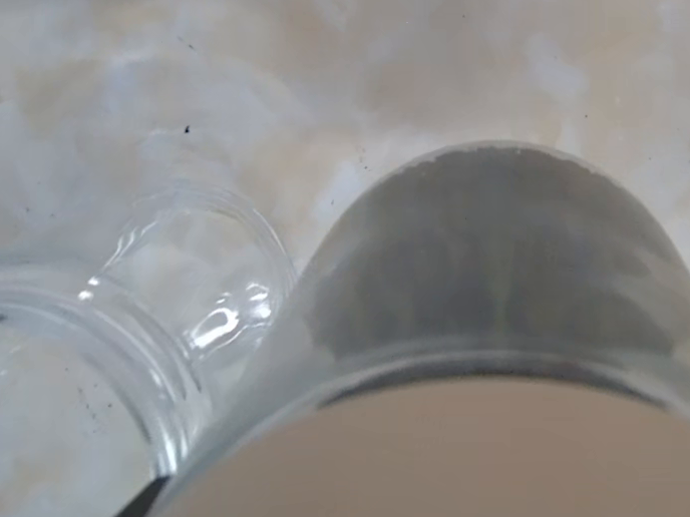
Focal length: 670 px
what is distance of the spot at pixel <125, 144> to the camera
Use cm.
25.9 cm
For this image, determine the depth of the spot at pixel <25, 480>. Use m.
0.307 m
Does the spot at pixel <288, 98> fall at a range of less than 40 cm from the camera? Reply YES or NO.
YES
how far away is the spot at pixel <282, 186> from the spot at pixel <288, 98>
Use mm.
30 mm
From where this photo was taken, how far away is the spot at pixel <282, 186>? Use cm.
25.3 cm
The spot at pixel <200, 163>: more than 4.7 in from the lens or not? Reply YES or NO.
YES
